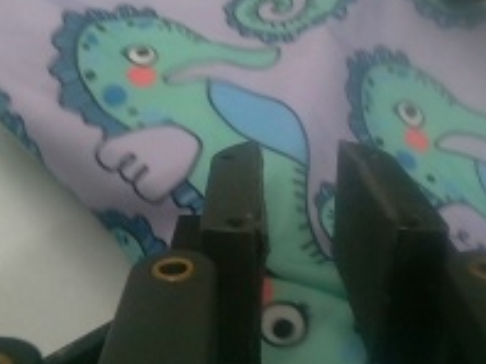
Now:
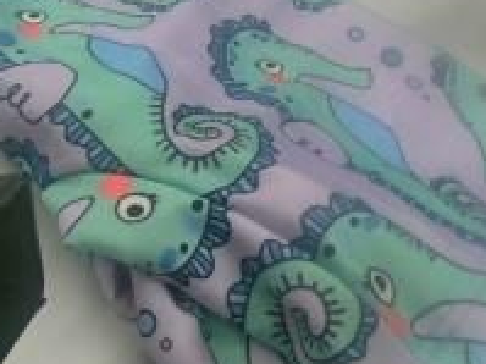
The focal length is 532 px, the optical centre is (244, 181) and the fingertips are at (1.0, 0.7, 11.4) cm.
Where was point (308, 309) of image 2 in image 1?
out of view
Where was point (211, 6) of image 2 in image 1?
[346, 33]
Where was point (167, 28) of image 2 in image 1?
[296, 65]
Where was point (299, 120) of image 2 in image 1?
[451, 203]
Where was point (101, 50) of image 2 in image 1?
[224, 101]
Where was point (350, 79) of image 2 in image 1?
out of view
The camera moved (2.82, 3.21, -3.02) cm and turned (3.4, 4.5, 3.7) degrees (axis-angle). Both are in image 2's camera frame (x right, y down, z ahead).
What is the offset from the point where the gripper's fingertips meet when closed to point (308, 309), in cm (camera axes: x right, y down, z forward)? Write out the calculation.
Same point in image 1: out of view, so can't triangulate
Estimated depth ~ 12.2 cm
Right of the camera = (x - centre x) * depth / focal length = (308 - 244) * 12.2 / 532 = 1.5 cm
Down from the camera = (y - centre y) * depth / focal length = (309 - 181) * 12.2 / 532 = 2.9 cm
From the fingertips = (right, down, depth) - fingertips = (1.5, 2.9, 12.2) - (1.0, 0.7, 11.4) = (0.5, 2.2, 0.8) cm
Would the fingertips close on that exact spot? no
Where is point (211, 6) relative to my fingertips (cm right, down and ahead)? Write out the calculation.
Same point in image 1: (346, 33)
Lens distortion: small
With the camera's turn undone = (346, 33) rotated by (-3.4, -4.5, -3.7) degrees = (294, 63)
Shift in x = 294 - 211 = 83 px
Pixels from centre = 294 - 244 = 50 px
Depth = (focal length * move right - pixels from centre * move ahead) / shift = (532 * 2.82 - 50 * (-3.02)) / 83 = (1500.24 - (-151)) / 83 = 1651.24 / 83 = 19.9 cm
Right of the camera = (x - centre x) * depth / focal length = (211 - 244) * 19.9 / 532 = -1.2 cm
Down from the camera = (y - centre y) * depth / focal length = (6 - 181) * 19.9 / 532 = -6.5 cm
From the fingertips = (right, down, depth) - fingertips = (-1.2, -6.5, 19.9) - (1.0, 0.7, 11.4) = (-2.2, -7.2, 8.5) cm
Would the fingertips close on that exact spot? no
